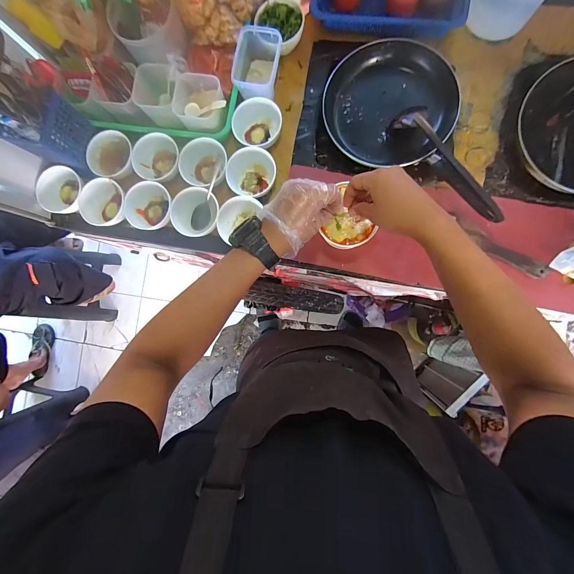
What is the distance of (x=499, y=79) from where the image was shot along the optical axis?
0.546 metres

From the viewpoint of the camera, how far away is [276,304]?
94.8cm

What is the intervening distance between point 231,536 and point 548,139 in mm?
735

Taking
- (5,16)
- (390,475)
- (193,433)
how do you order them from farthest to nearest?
(5,16)
(193,433)
(390,475)

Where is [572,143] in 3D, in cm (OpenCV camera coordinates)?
(50.7, -25.6, 52.9)

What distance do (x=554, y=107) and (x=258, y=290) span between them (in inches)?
30.69

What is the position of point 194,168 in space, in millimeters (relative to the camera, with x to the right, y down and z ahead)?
(-183, -234, 590)

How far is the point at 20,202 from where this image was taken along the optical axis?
57.7cm

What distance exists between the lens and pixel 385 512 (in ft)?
0.625

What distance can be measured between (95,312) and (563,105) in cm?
173.1

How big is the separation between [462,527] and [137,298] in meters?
1.703

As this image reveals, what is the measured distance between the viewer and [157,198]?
60.0cm

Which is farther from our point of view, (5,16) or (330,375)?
(5,16)

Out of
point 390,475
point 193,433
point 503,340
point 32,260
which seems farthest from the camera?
point 32,260

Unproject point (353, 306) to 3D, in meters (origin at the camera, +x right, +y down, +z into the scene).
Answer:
(0.270, 0.079, 1.202)

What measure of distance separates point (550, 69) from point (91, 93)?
82.0 cm

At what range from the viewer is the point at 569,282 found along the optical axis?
0.513m

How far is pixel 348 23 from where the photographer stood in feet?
1.866

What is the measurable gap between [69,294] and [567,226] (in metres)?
1.405

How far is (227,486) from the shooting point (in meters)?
0.203

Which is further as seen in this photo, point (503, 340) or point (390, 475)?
point (503, 340)

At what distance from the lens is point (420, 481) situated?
0.208 meters
